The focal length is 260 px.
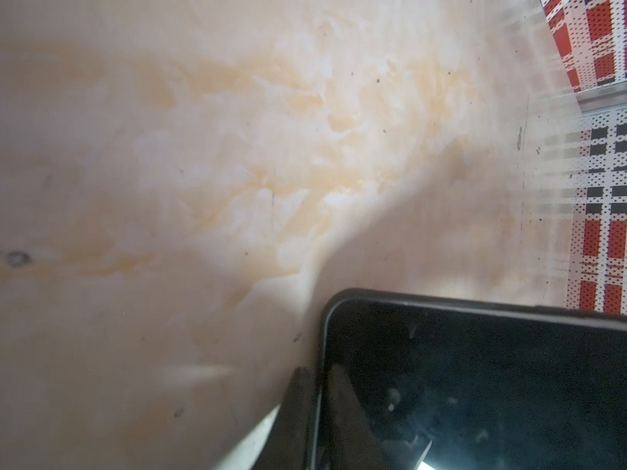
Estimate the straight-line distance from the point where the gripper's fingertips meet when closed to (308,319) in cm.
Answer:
2.1

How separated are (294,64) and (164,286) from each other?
7.8cm

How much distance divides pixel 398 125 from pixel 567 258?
54.0 centimetres

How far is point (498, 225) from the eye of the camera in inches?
9.04

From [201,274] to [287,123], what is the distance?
5.4 cm

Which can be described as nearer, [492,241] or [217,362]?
[217,362]

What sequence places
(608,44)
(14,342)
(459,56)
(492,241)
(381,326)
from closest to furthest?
(14,342), (381,326), (459,56), (492,241), (608,44)

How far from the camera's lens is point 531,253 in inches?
12.03

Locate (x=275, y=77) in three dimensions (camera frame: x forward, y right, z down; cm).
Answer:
(8.6, -1.2, -4.8)

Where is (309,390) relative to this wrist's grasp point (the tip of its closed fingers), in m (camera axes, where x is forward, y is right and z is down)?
(-0.011, -0.002, -0.004)

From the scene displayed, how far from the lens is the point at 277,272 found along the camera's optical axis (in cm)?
9.1

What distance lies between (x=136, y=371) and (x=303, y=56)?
0.336ft

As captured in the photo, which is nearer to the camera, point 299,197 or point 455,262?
point 299,197

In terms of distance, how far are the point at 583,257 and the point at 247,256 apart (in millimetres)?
717

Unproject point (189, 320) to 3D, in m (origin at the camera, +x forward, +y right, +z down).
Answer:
(0.074, -0.034, 0.022)

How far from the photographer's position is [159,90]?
0.066 metres

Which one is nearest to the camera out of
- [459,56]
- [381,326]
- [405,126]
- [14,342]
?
[14,342]

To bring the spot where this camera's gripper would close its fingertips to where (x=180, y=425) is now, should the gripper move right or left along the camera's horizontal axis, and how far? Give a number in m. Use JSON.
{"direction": "left", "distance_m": 0.037}

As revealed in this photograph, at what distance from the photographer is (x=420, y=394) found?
99 millimetres

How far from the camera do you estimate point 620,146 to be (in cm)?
48.9

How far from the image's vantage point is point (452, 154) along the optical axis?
168 millimetres

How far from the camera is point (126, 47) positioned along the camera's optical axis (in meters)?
0.062

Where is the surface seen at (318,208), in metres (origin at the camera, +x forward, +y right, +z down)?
(0.101, 0.002, -0.009)

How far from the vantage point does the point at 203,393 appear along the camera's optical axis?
7.7 cm

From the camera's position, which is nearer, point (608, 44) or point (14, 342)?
point (14, 342)

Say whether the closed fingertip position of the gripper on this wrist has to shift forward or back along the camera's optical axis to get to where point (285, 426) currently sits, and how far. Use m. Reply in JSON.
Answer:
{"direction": "back", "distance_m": 0.028}
